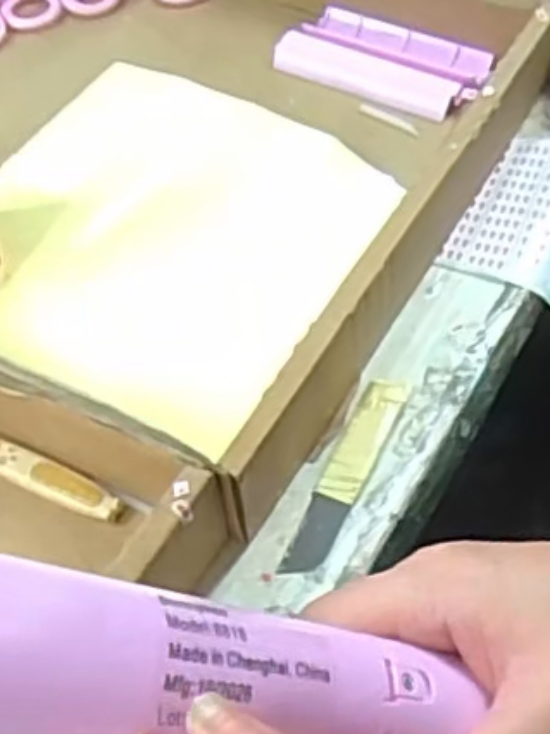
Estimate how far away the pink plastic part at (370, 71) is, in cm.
58.9
